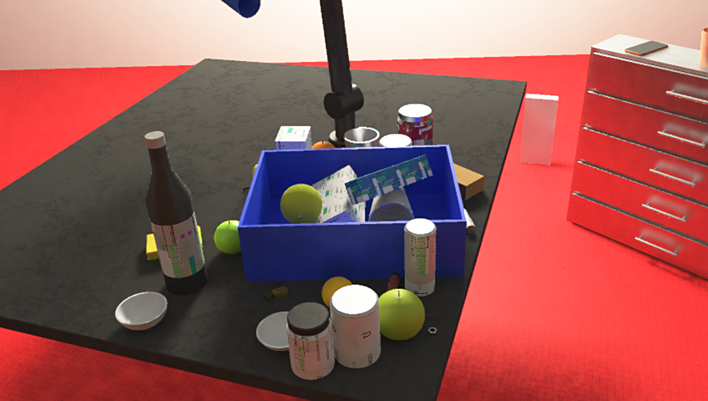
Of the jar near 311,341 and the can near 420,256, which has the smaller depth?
the jar

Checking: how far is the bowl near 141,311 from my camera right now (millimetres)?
1132 millimetres

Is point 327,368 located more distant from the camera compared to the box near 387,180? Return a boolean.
false

